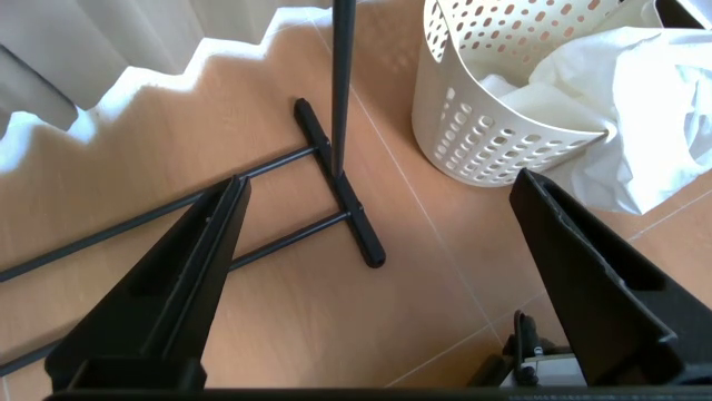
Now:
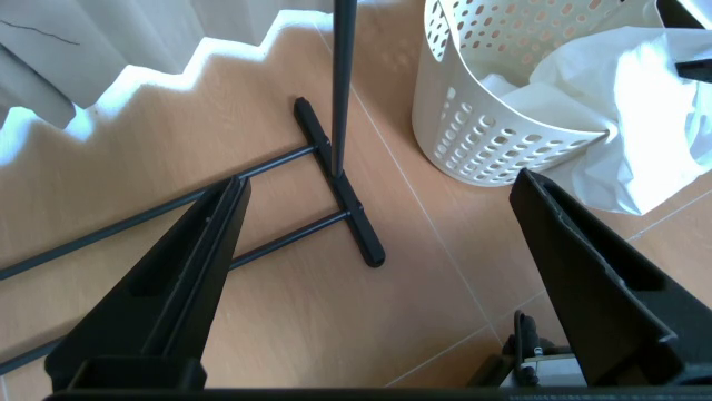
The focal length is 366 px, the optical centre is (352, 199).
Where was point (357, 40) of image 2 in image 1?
[357, 41]
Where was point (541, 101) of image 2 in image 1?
[540, 102]
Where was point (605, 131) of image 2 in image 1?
[604, 131]
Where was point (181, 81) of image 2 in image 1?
[182, 82]
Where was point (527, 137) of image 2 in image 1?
[527, 137]
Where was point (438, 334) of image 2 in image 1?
[439, 335]
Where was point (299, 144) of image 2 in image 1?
[299, 145]
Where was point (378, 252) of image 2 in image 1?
[379, 253]
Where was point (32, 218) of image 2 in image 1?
[34, 220]
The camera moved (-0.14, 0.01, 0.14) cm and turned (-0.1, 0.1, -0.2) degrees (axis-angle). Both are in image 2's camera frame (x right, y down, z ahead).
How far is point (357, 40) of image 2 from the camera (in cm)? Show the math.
In image 1: (357, 41)
Lens distortion: small
With the camera's turn undone = (357, 41) rotated by (0.1, -0.1, 0.2) degrees = (357, 40)
Shift in x = 357 - 357 = 0 px, too small to triangulate
Depth by eye ≈ 91.5 cm
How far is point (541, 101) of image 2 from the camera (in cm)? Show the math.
In image 1: (540, 102)
Lens distortion: small
With the camera's turn undone = (540, 102) rotated by (0.1, -0.1, 0.2) degrees = (540, 102)
Shift in x = 540 - 541 = -1 px, too small to triangulate
Depth by eye ≈ 61.6 cm
